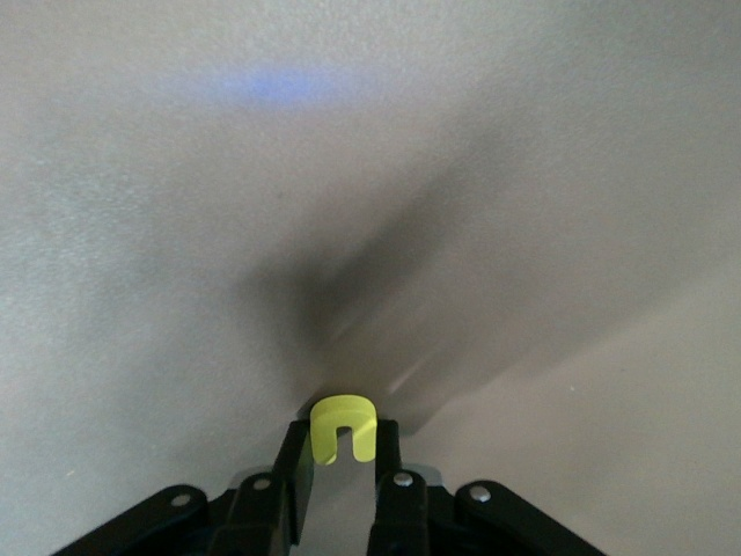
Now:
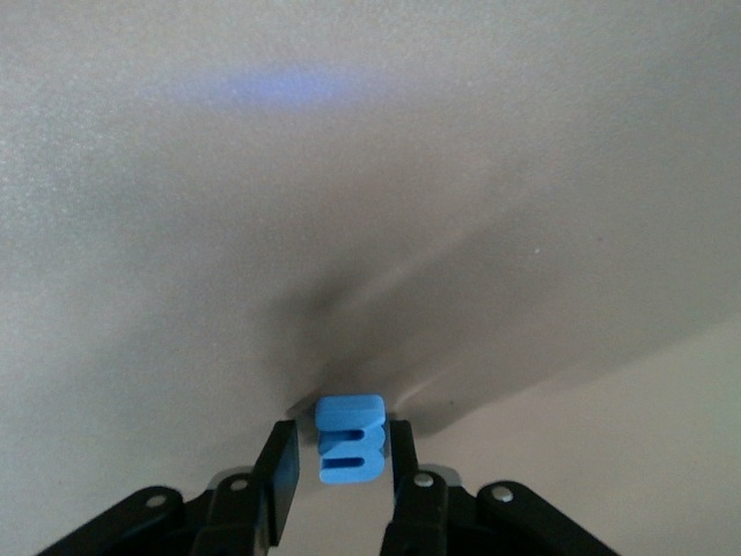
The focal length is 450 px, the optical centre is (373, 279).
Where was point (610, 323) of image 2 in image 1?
[645, 427]
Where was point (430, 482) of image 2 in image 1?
on the gripper
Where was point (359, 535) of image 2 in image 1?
out of view
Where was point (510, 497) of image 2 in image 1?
on the gripper
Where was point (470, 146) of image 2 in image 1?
[510, 338]
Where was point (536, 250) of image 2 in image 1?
[573, 391]
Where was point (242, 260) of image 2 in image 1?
[347, 442]
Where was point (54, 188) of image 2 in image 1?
[207, 424]
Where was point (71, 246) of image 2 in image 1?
[220, 457]
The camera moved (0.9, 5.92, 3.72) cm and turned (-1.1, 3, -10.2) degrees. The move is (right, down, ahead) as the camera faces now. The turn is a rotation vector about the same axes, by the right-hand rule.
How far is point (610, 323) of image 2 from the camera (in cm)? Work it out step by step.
In image 1: (645, 427)
Lens distortion: small
Without the rotation = (645, 427) rotated by (1.1, -3, 10.2) degrees = (584, 456)
Disparity in y = 456 - 323 = 133 px
Pixels from centre = 456 - 279 = 177 px
Depth = (focal length · move down - pixels from centre · move ahead) / disparity = (450 · 5.92 - 177 · 3.72) / 133 = (2664 - 658.44) / 133 = 2005.56 / 133 = 15.1 cm
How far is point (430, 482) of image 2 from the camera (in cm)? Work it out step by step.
In image 1: it moves with the camera, so can't triangulate
Depth ≈ 11.5 cm
